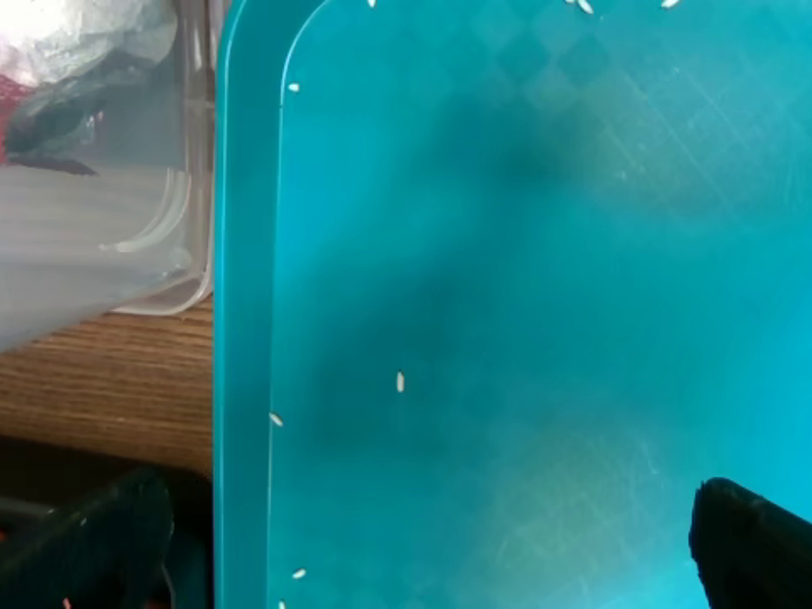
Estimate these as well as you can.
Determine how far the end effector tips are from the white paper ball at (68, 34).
roughly 144 mm
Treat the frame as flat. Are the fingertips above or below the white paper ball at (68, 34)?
below
